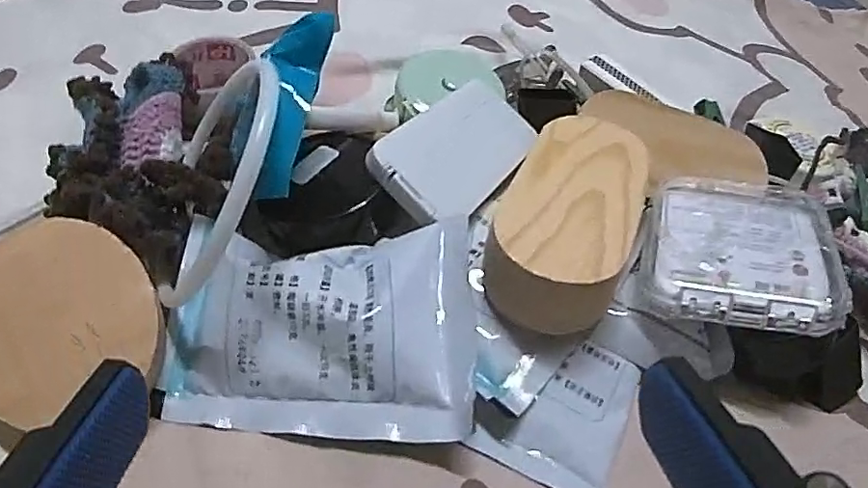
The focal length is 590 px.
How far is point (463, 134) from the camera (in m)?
0.216
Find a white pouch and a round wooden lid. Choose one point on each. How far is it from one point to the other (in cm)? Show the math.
White pouch: pixel (356, 342), depth ≈ 15.9 cm
Round wooden lid: pixel (56, 299), depth ≈ 15.3 cm
Offset in the image plane ≈ 8.9 cm
Depth offset = 15.9 - 15.3 = 0.6 cm
Straight-line distance = √(offset in the image plane² + depth offset²) = √(8.9² + 0.6²) = 8.9 cm
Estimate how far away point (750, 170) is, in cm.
20.7
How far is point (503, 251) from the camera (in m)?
0.162
